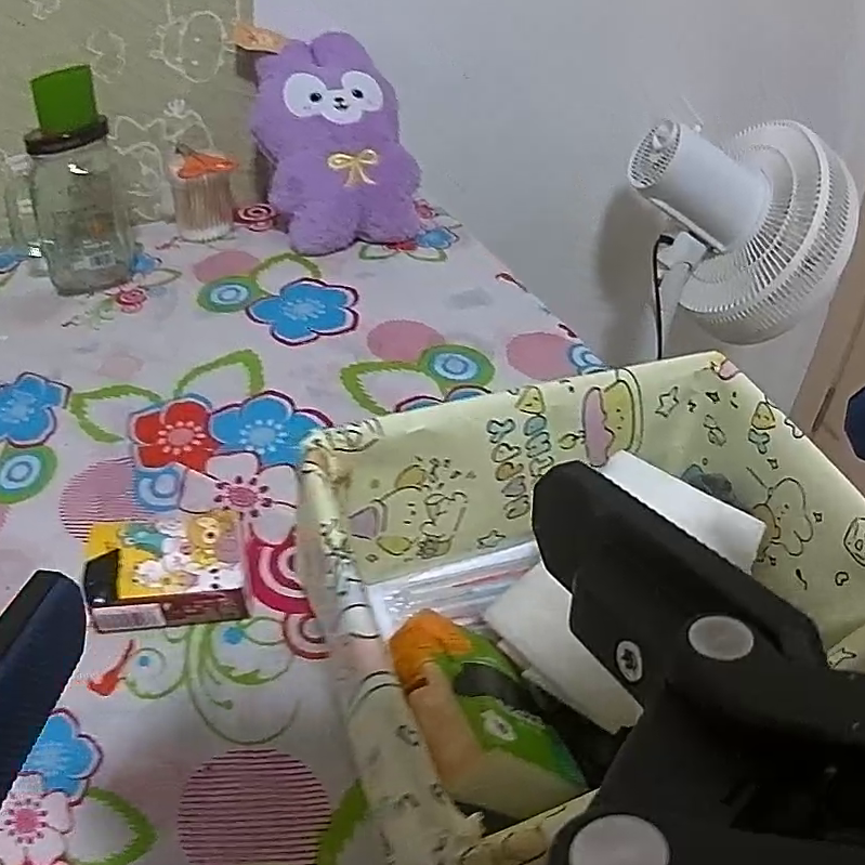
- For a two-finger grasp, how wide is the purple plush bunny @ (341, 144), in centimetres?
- Around 12.4 centimetres, I'd say.
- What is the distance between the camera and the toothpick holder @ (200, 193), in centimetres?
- Around 57.2 centimetres.
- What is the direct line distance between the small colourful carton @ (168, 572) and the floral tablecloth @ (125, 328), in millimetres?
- About 258 millimetres apart.
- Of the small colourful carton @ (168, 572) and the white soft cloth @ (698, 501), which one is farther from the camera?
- I'd go with the small colourful carton.
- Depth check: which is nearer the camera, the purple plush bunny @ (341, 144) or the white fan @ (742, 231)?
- Closer: the purple plush bunny
